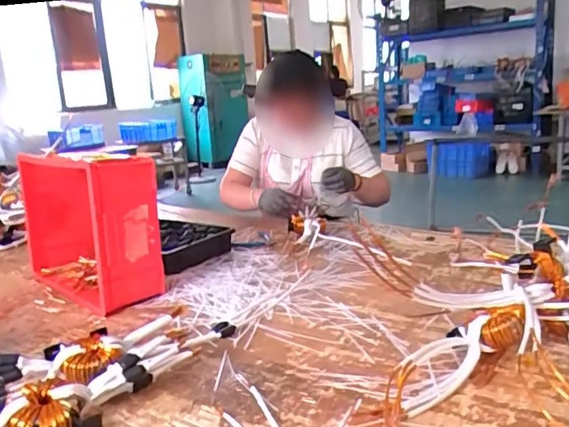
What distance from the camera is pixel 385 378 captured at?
74.0cm

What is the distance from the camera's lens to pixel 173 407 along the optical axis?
710mm

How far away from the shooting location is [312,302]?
1013 millimetres

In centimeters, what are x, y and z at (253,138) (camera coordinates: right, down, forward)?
(-10.0, -24.2, 171.1)

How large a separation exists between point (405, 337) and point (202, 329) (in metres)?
0.35

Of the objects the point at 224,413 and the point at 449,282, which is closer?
the point at 224,413

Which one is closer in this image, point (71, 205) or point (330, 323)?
point (330, 323)

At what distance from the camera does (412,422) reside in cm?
64.1

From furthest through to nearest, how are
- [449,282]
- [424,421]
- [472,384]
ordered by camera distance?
[449,282] → [472,384] → [424,421]

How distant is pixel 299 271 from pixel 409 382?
449mm

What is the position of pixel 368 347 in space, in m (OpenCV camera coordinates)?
(0.132, 0.211, 0.831)

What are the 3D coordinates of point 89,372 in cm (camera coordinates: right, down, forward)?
(-28.0, 22.8, 75.9)

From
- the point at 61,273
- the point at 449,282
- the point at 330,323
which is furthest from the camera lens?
the point at 61,273

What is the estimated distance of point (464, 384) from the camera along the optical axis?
710 millimetres

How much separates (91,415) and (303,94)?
1.19 m

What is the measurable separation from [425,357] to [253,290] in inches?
16.89

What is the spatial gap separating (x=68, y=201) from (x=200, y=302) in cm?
50.0

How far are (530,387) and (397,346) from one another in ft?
0.65

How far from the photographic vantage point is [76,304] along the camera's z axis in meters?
1.06

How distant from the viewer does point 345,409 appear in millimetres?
676

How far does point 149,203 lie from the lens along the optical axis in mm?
1050

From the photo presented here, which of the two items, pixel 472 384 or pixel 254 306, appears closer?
pixel 472 384

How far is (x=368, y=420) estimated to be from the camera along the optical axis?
64.8 centimetres
